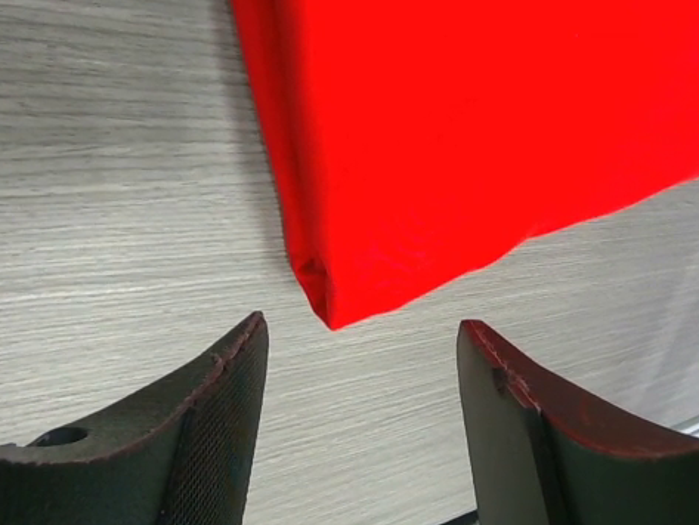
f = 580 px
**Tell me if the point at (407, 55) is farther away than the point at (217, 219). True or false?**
False

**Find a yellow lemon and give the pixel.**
No yellow lemon in view

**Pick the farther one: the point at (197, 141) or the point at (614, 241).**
point at (614, 241)

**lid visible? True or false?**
False

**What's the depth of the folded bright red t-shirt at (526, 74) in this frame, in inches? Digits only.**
7.8

